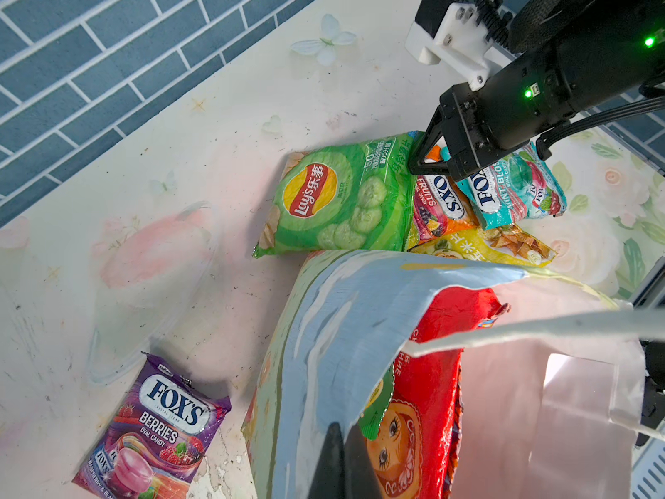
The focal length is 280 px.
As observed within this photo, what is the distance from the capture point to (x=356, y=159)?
0.364 m

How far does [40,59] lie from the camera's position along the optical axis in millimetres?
381

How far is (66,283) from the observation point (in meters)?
0.414

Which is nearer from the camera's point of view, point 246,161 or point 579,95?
point 579,95

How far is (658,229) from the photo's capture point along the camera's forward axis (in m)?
0.399

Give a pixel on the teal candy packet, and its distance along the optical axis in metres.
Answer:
[514, 190], 0.367 metres

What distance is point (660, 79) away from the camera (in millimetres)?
152

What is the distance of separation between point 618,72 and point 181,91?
58.2 centimetres

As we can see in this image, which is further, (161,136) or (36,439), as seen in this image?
(161,136)

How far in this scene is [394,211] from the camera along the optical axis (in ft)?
1.085

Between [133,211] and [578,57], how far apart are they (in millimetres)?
531

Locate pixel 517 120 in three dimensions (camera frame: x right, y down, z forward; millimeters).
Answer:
(135, -87, 204)

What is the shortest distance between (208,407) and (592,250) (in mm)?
564

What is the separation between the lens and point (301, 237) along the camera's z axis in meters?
0.355

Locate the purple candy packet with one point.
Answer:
(161, 427)

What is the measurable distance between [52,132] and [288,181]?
0.361 m

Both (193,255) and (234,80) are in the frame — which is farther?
(234,80)

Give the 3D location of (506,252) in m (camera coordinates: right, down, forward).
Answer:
(0.230, 0.005, 0.360)

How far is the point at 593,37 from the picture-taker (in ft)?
0.530
